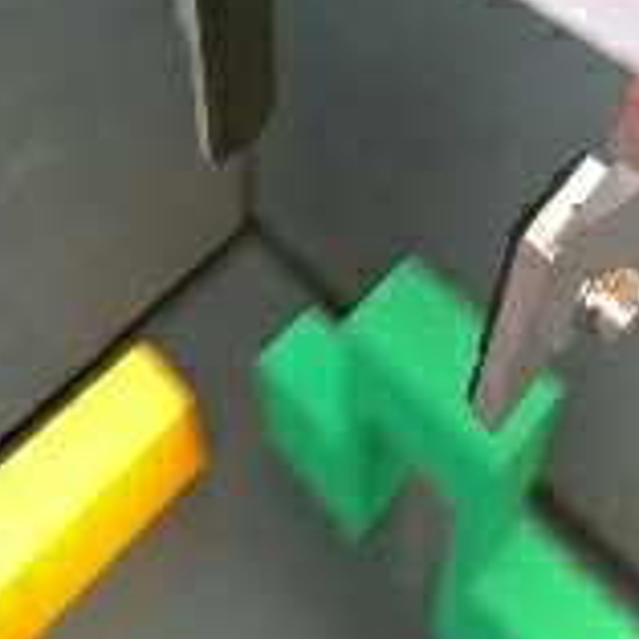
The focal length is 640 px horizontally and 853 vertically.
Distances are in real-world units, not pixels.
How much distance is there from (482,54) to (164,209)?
0.559 feet

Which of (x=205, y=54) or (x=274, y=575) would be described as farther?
(x=274, y=575)

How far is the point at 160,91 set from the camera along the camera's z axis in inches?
13.52

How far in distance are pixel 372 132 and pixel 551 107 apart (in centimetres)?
8.9

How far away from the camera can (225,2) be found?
6.24 inches

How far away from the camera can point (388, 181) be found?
326 millimetres

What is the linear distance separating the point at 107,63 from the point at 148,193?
0.171 ft

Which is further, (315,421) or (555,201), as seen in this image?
(315,421)

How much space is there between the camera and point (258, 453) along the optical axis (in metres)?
0.298

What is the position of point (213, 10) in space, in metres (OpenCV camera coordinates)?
(-0.026, -0.056, 0.157)

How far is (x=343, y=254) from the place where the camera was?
33.9cm

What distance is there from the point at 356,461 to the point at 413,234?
0.361ft

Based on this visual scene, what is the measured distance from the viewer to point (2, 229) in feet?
0.982

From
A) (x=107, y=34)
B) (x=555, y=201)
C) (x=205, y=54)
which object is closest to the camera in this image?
(x=555, y=201)

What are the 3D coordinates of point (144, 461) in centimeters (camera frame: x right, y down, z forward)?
(-7.2, 4.4, 26.0)

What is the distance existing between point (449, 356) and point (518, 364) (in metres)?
0.063

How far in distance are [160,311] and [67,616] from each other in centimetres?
13.1

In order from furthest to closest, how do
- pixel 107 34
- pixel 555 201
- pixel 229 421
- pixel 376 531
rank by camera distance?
1. pixel 107 34
2. pixel 229 421
3. pixel 376 531
4. pixel 555 201

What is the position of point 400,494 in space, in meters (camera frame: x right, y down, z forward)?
(0.037, 0.059, 0.285)

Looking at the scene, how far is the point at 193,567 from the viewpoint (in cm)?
26.8

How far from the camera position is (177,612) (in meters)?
0.258

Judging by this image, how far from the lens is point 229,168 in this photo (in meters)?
0.364

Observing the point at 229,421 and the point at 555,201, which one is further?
the point at 229,421
